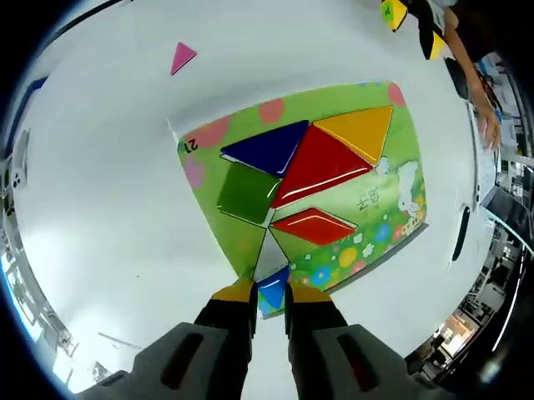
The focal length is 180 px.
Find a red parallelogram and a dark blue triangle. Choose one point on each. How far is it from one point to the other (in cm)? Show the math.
Red parallelogram: at (313, 222), depth ≈ 12.5 cm
Dark blue triangle: at (267, 148), depth ≈ 10.9 cm
Difference across the image ≈ 5.9 cm
Depth difference = 12.5 - 10.9 = 1.6 cm
Total distance = √(difference across the image² + depth difference²) = √(5.9² + 1.6²) = 6.1 cm
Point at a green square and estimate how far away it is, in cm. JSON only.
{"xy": [249, 192], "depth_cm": 11.3}
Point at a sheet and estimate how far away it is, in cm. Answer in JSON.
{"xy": [242, 242], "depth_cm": 11.9}
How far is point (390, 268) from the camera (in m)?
0.18
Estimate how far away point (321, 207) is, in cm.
12.4
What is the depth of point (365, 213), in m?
0.13
